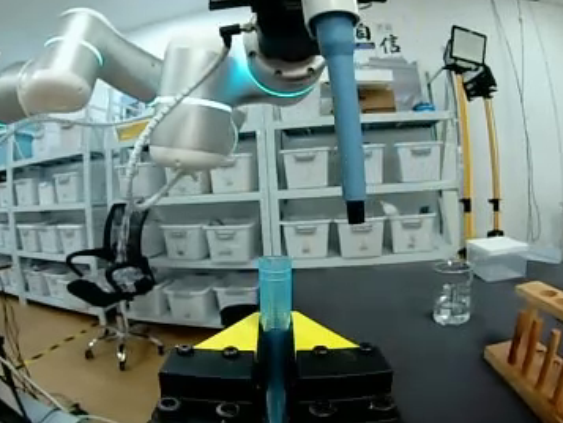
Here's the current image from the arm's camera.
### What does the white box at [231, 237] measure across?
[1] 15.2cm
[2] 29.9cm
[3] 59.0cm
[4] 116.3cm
[2] 29.9cm

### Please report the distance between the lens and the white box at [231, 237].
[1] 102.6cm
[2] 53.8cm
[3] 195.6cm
[3] 195.6cm

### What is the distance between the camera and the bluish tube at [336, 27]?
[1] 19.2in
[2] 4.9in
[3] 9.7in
[2] 4.9in

